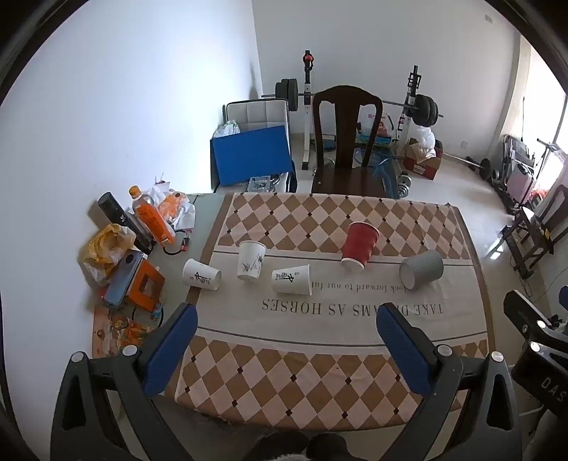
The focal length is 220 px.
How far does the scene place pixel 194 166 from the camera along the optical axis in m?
0.981

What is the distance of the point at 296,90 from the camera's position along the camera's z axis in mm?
1590

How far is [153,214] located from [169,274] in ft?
0.612

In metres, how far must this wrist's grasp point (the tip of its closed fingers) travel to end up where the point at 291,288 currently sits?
0.371

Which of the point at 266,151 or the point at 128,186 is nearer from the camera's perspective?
the point at 128,186

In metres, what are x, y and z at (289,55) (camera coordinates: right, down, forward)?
(0.046, -1.823, 1.579)

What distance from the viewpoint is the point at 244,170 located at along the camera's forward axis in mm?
1212

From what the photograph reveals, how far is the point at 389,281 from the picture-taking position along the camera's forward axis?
0.528 meters

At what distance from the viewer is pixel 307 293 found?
1.606ft

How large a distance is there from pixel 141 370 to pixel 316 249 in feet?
1.854

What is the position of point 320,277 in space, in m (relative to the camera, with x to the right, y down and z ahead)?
(0.090, 0.095, 0.555)

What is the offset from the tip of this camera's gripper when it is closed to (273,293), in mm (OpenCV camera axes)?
(-28, 100, 407)

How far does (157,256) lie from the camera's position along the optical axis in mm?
628

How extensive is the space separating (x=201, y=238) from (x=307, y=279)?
0.374 m

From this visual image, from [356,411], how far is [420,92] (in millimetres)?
2612

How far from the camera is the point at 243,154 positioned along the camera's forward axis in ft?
3.858

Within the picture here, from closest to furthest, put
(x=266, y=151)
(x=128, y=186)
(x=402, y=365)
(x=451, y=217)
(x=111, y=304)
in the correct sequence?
(x=402, y=365) → (x=111, y=304) → (x=128, y=186) → (x=451, y=217) → (x=266, y=151)

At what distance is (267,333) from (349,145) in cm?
118.1

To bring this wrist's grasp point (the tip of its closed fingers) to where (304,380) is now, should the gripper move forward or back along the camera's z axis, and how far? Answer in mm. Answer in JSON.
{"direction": "forward", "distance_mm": 275}

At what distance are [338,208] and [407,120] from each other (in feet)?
5.898

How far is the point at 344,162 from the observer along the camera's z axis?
4.312 ft

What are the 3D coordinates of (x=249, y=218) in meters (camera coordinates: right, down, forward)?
(-0.113, -0.068, 0.690)

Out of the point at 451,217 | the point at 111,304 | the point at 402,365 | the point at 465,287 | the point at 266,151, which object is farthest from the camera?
the point at 266,151

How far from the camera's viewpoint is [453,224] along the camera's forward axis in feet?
2.035

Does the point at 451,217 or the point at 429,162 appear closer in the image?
the point at 451,217

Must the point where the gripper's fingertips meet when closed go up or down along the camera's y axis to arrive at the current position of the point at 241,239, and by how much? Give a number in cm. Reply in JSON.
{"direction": "up", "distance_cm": 3.8}
